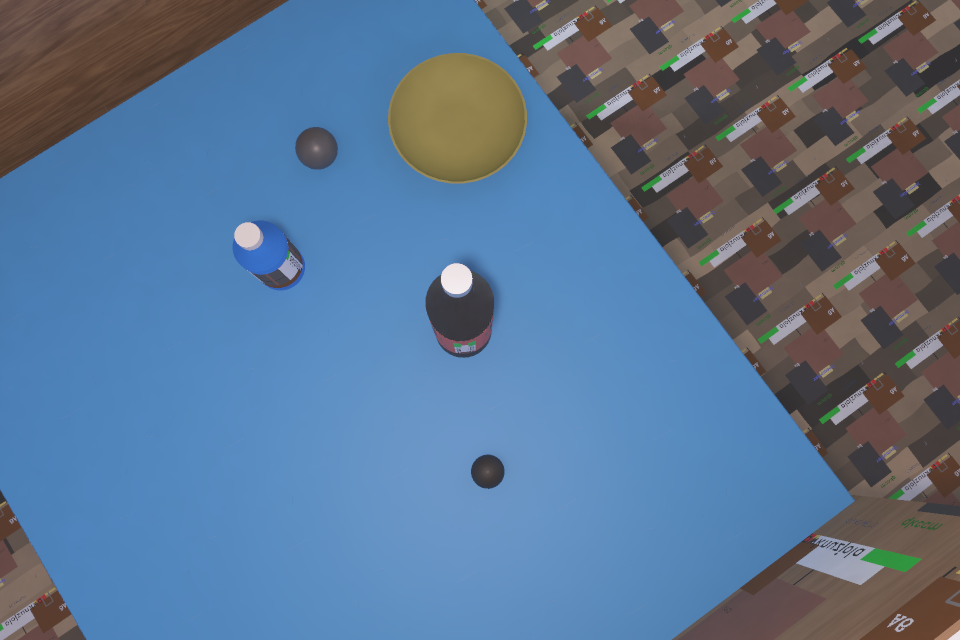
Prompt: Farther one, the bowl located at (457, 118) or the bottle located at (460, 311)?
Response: bowl

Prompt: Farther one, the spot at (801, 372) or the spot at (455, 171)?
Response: spot at (801, 372)

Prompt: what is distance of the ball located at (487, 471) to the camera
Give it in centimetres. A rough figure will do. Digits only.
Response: 96

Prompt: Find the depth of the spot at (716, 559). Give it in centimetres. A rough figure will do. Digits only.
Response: 98

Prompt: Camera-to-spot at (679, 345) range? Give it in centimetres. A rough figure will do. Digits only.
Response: 103

